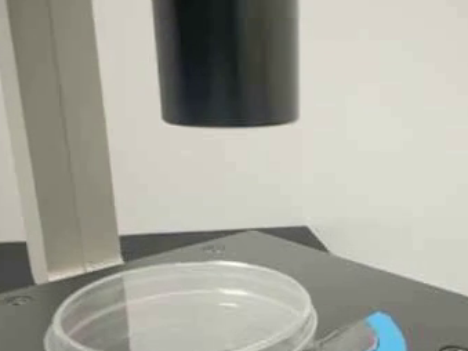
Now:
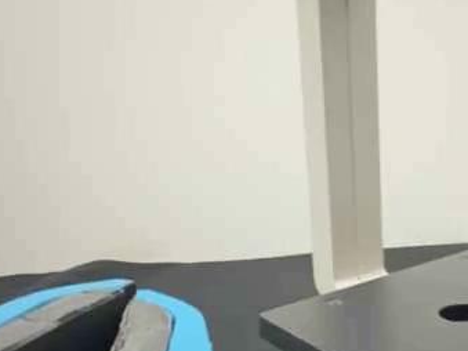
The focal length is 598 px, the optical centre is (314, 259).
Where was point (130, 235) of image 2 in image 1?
out of view
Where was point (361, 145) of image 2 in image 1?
[79, 111]
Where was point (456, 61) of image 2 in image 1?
hidden
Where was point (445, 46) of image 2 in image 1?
hidden
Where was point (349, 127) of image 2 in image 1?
[62, 88]
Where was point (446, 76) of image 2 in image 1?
hidden
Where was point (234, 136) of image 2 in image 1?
hidden
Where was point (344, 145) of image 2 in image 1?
[55, 109]
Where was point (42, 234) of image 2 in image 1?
out of view
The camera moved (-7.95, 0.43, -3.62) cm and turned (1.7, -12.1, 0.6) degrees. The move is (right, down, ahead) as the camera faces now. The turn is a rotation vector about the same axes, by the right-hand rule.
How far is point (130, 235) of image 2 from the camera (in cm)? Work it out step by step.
Same point in image 1: out of view, so can't triangulate
Depth by eye ~ 112.9 cm
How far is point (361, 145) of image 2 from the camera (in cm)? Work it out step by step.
Same point in image 1: (79, 111)
Lens distortion: small
Without the rotation = (79, 111) rotated by (-1.7, 12.1, -0.6) degrees = (215, 139)
Shift in x = 215 - 361 = -146 px
Pixels from centre = 215 - 314 = -99 px
Depth = (focal length * move right - pixels from centre * move ahead) / shift = (598 * (-7.95) - (-99) * (-3.62)) / (-146) = (-4754.1 - 358.38) / (-146) = -5112.48 / (-146) = 35.0 cm
